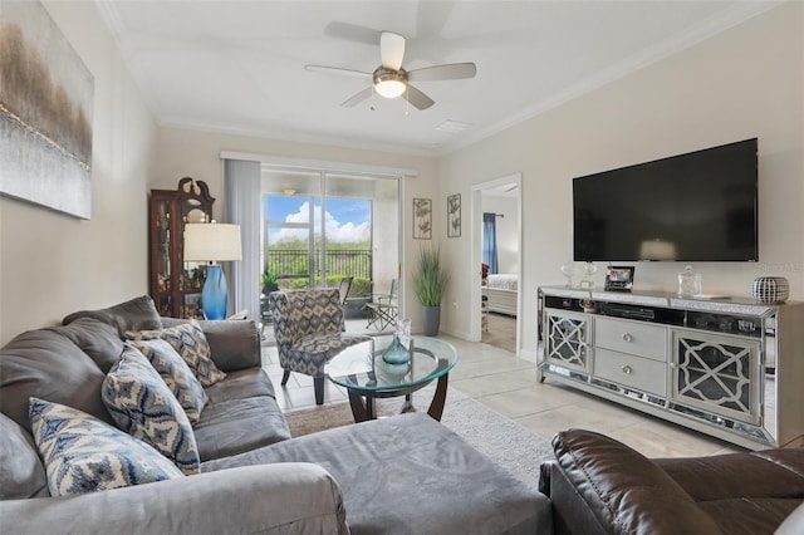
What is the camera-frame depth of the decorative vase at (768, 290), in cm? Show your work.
Edge pixels: (751, 289), (789, 289)
True size parallel to the image plane ≈ 21.4 cm
Size in pixels = 789 - 751 = 38 px
Focal length ≈ 380 px
Distance = focal length * true size / size in pixels = 380 * 21.4 / 38 = 214.0 cm
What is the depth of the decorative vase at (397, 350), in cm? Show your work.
Edge pixels: (396, 334), (396, 365)
True size parallel to the image plane ≈ 19.5 cm
Size in pixels = 365 - 334 = 31 px
Distance = focal length * true size / size in pixels = 380 * 19.5 / 31 = 239.0 cm
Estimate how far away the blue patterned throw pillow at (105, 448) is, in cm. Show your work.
Edge pixels: (46, 474), (184, 474)
True size parallel to the image plane ≈ 29.3 cm
Size in pixels = 184 - 46 = 138 px
Distance = focal length * true size / size in pixels = 380 * 29.3 / 138 = 80.7 cm
